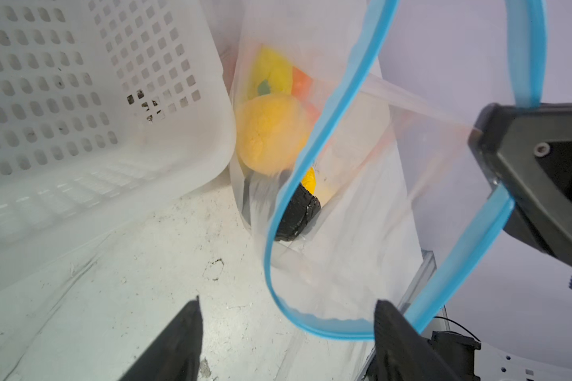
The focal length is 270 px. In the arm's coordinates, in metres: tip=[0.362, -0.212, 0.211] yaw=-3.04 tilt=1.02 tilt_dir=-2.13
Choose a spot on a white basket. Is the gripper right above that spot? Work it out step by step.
White basket: pixel (74, 113)
Spot straight below the gripper: (126, 276)
Gap right in the image ≈ -0.055 m
Gap up in the image ≈ 0.117 m
Image right, in the arm's axes = (cos(yaw), sin(yaw)) = (cos(-3.04), sin(-3.04)) = (-0.995, -0.101)
Image up, in the arm's axes = (-sin(yaw), cos(yaw)) = (0.101, -0.995)
Move = gap right × image right + gap up × image up = -0.055 × (-0.995, -0.101) + 0.117 × (0.101, -0.995) = (0.067, -0.111) m
Target = tip + move = (0.362, -0.212) + (0.067, -0.111) = (0.429, -0.323) m
Length of the move = √(0.067² + (-0.111)²) = 0.130 m
Lined up (within 0.02 m)? 0.130 ≥ 0.02, so no
